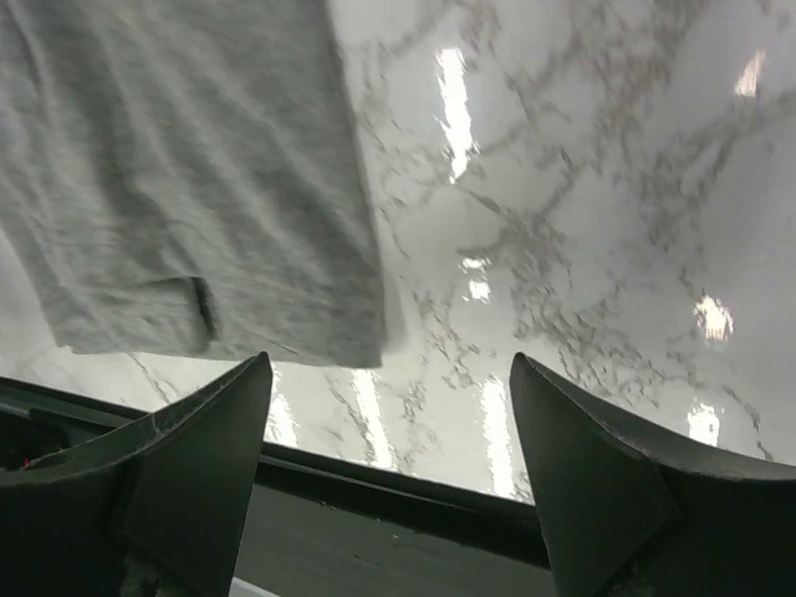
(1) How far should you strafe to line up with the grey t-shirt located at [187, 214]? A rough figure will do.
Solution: left: 9 centimeters
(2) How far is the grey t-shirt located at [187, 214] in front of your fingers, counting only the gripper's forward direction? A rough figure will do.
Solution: 8 centimeters
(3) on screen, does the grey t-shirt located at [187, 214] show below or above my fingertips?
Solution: above
